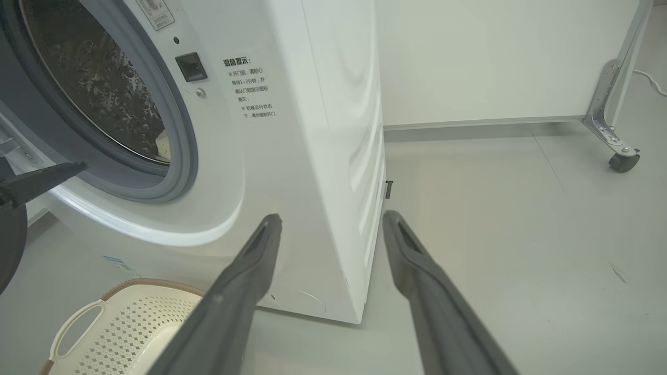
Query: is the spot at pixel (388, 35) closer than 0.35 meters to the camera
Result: No
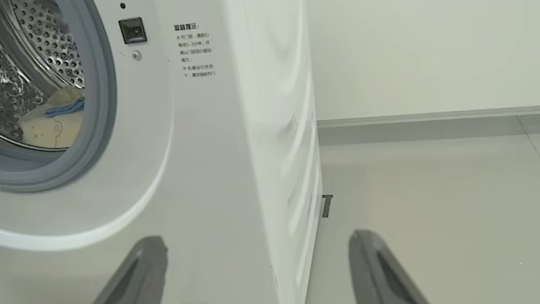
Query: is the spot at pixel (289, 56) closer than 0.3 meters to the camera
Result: No
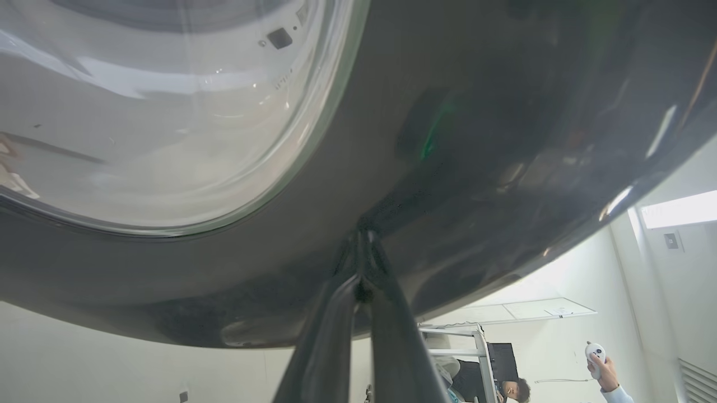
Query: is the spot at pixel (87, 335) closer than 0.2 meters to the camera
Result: No
